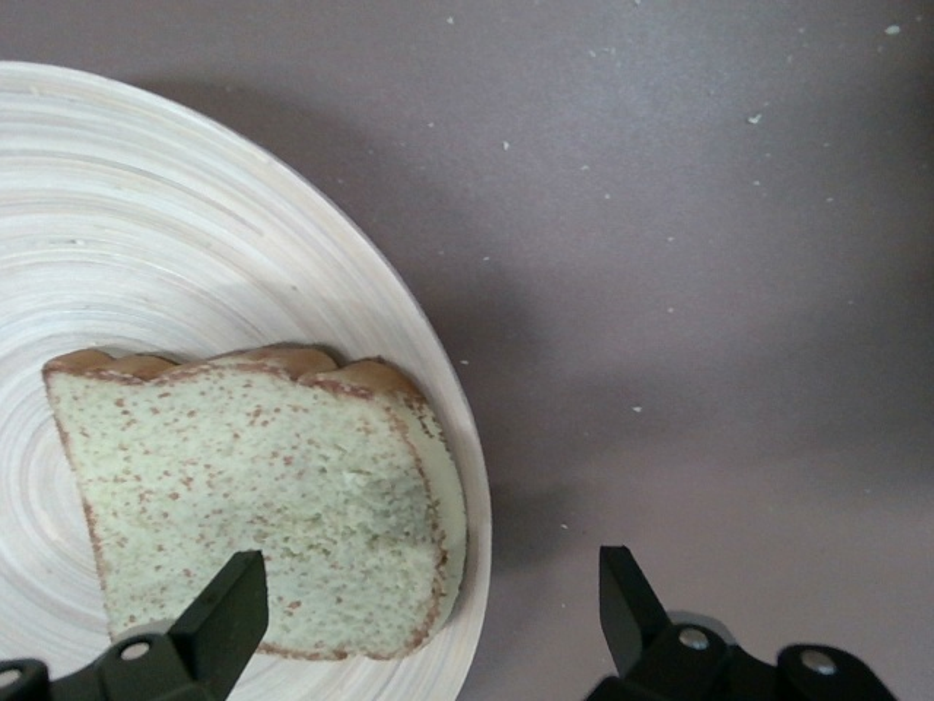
(1) Report the horizontal and vertical correction that brings the gripper in line with the bread located at (x=263, y=498). [millimetres] Roughly is fine.
Solution: left 57 / up 9
(2) Would moving the gripper 60 mm in its pointing direction leave it still before the bread located at (x=263, y=498)? Yes or no?
Solution: no
